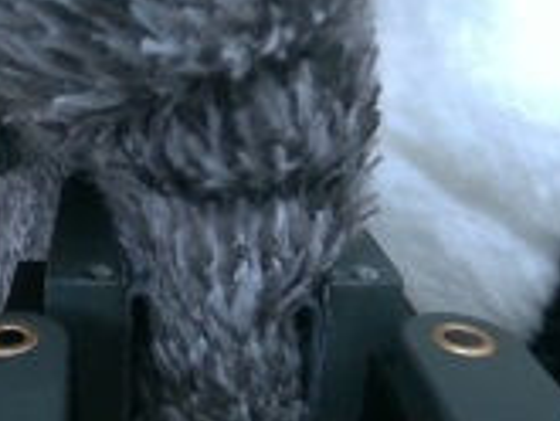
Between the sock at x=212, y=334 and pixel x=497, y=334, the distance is 1.1 in.
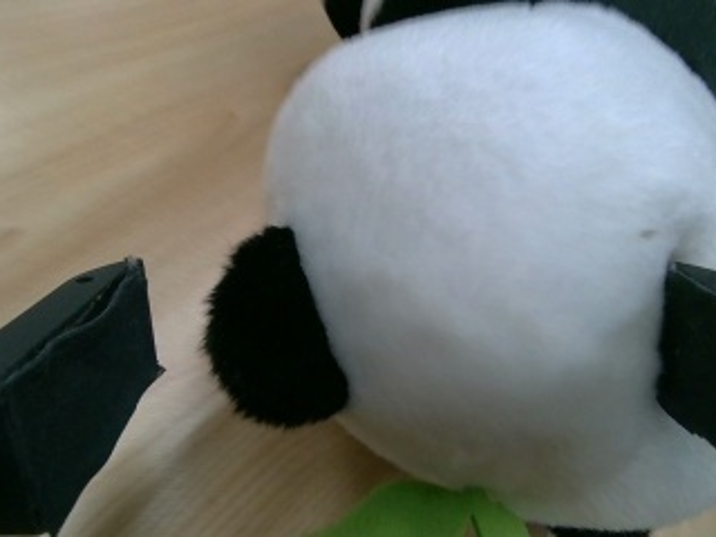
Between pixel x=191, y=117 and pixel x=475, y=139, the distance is 5.8 in.
